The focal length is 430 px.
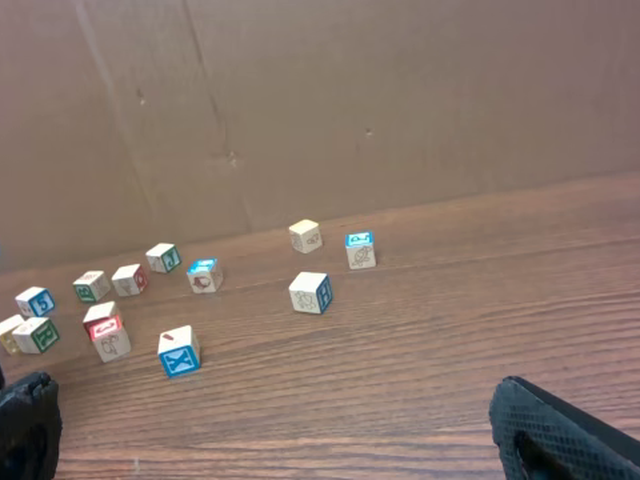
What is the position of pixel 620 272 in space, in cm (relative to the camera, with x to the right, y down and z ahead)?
(26.8, 2.9, 40.7)

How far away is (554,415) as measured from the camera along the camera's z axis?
3.08 inches

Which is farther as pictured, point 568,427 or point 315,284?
point 315,284

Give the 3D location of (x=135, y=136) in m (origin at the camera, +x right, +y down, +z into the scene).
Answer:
(-0.265, -0.148, 0.599)

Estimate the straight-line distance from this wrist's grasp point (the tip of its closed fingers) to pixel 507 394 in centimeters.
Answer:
4.7

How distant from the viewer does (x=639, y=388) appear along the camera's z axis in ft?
0.976

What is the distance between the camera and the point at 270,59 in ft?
1.785

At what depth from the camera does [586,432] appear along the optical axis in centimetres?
7.1

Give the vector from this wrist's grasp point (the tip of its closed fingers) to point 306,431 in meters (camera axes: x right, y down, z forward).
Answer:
(-0.003, 0.104, 0.217)

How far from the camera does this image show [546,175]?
0.594 meters

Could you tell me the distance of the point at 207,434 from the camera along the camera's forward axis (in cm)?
32.6

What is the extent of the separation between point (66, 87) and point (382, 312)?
52.2 cm

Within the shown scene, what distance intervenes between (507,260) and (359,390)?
0.727 ft

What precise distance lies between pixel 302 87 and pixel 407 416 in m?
0.415

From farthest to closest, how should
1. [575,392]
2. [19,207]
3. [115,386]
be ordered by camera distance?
1. [19,207]
2. [115,386]
3. [575,392]

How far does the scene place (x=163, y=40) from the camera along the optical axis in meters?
0.538

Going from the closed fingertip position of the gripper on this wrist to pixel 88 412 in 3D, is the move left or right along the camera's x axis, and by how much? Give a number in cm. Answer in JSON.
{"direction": "left", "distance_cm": 19.8}

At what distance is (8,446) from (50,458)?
0.017 meters

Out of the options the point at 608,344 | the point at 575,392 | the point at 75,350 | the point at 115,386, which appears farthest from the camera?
the point at 75,350

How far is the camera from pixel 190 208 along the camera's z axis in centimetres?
64.4

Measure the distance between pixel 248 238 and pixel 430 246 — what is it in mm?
265

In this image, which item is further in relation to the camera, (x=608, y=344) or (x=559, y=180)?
(x=559, y=180)

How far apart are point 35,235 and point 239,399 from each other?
1.819ft

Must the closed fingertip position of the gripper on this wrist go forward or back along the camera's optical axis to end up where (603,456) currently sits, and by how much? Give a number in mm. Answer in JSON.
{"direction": "back", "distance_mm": 27}

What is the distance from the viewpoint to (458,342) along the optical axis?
365 mm

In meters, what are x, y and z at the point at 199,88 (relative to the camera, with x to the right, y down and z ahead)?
(-0.161, -0.202, 0.564)
